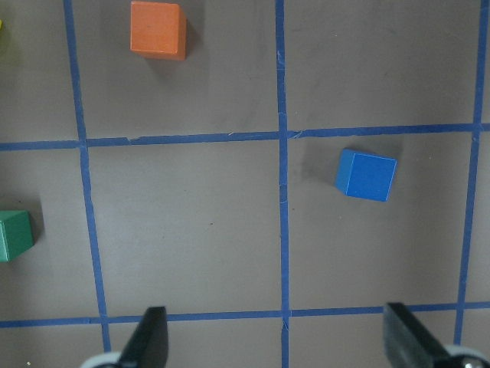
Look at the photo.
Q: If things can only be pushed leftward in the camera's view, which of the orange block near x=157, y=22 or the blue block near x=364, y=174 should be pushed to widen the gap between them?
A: the orange block
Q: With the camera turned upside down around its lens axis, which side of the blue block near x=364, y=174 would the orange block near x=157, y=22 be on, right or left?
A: right
